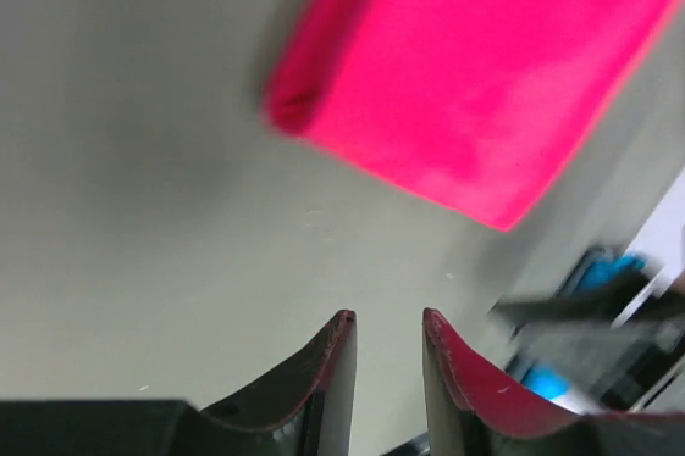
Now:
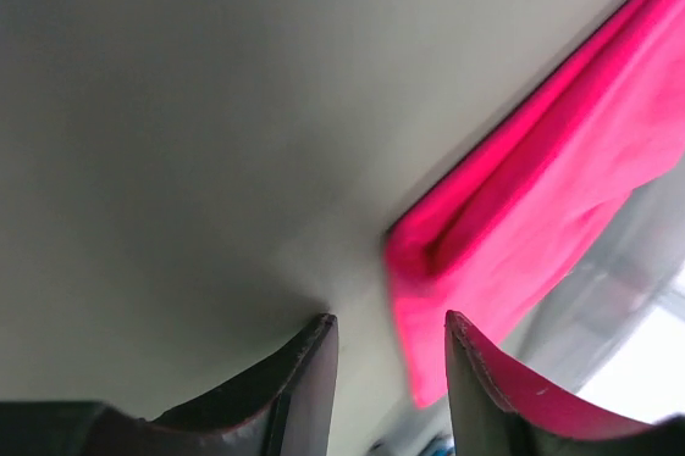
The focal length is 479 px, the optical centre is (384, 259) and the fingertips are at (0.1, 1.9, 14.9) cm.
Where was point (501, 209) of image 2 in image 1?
[342, 52]
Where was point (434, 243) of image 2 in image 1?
[302, 93]
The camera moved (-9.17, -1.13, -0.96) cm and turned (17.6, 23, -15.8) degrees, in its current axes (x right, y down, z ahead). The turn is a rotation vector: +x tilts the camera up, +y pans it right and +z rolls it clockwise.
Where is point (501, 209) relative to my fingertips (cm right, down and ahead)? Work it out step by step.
Same point in image 1: (342, 52)
Lens distortion: small
With the camera's turn undone = (342, 52) rotated by (-17.6, -23, 15.8) degrees = (186, 169)
Parallax in x = 186 - 501 = -315 px
Pixels from centre = 186 - 384 = -198 px
Depth = (focal length · move right - pixels from centre · move ahead) / parallax = (479 · (-9.17) - (-198) · (-0.96)) / (-315) = (-4392.43 - 190.08) / (-315) = -4582.51 / (-315) = 14.5 cm
Right of the camera = (x - centre x) · depth / focal length = (501 - 384) · 14.5 / 479 = 3.5 cm
Down from the camera = (y - centre y) · depth / focal length = (209 - 259) · 14.5 / 479 = -1.5 cm
Offset = (right, down, depth) - fingertips = (3.5, -1.5, 14.5) - (0.1, 1.9, 14.9) = (3.4, -3.4, -0.4) cm
If I closed now, would that point be between the fingertips? no
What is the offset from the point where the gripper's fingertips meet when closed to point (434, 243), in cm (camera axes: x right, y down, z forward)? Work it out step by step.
Same point in image 1: (302, 93)
Lens distortion: small
With the camera's turn undone = (302, 93) rotated by (-17.6, -23, 15.8) degrees = (127, 189)
Parallax in x = 127 - 434 = -307 px
Pixels from centre = 127 - 384 = -257 px
Depth = (focal length · move right - pixels from centre · move ahead) / parallax = (479 · (-9.17) - (-257) · (-0.96)) / (-307) = (-4392.43 - 246.72) / (-307) = -4639.15 / (-307) = 15.1 cm
Right of the camera = (x - centre x) · depth / focal length = (434 - 384) · 15.1 / 479 = 1.6 cm
Down from the camera = (y - centre y) · depth / focal length = (243 - 259) · 15.1 / 479 = -0.5 cm
Offset = (right, down, depth) - fingertips = (1.6, -0.5, 15.1) - (0.1, 1.9, 14.9) = (1.5, -2.4, 0.2) cm
If I closed now, would that point be between the fingertips? no
